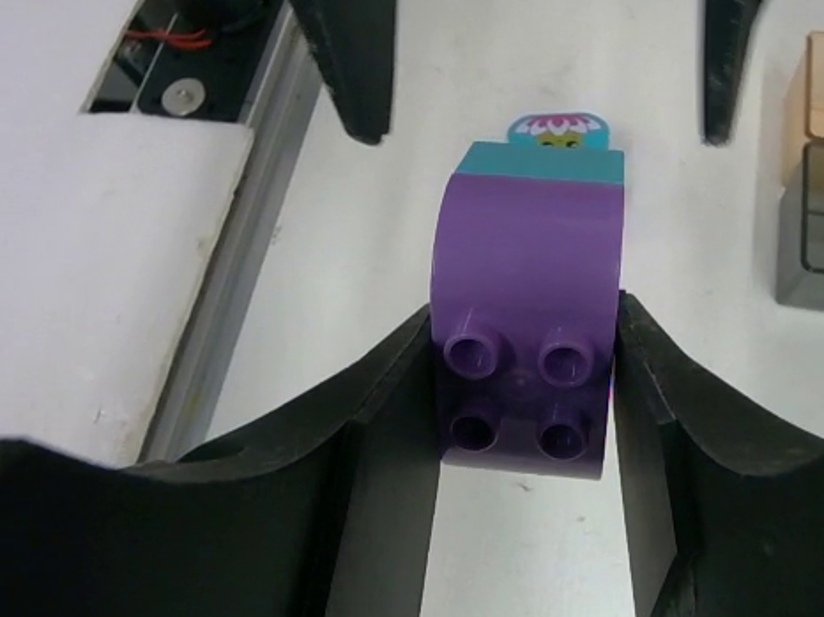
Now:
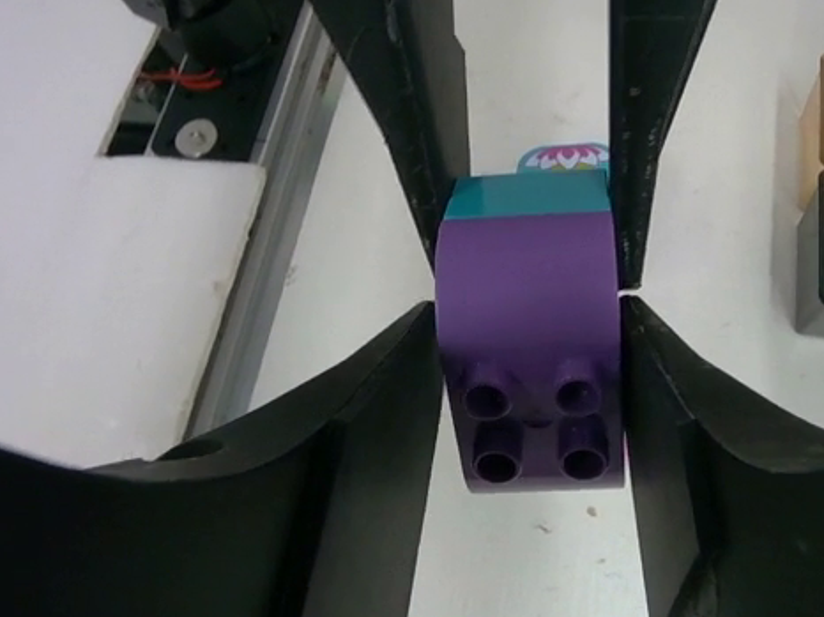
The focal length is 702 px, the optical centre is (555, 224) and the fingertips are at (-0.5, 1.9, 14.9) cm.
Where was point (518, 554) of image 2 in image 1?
[498, 510]
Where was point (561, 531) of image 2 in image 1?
[541, 490]
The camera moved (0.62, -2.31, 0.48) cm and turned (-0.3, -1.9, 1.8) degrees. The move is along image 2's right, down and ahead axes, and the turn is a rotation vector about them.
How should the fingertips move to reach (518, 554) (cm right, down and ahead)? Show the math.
In image 1: (498, 510)
Lens distortion: small
With the camera's turn undone = (498, 510) rotated by (0.3, 1.9, -1.8) degrees = (530, 506)
Parallax in y = 506 − 554 = -48 px
Pixels from centre = 506 − 224 = 282 px
Depth = (focal length × move down − pixels from centre × move ahead) / parallax = (702 × (-2.31) − 282 × 0.48) / (-48) = (-1621.62 − 135.36) / (-48) = -1756.98 / (-48) = 36.6 cm
Right of the camera ≈ -1.9 cm
Down from the camera ≈ 17.4 cm
Offset = (right, down, depth) − fingertips = (-1.9, 17.4, 36.6) − (-0.5, 1.9, 14.9) = (-1.4, 15.5, 21.7) cm
Is that point where the fingertips would close? no
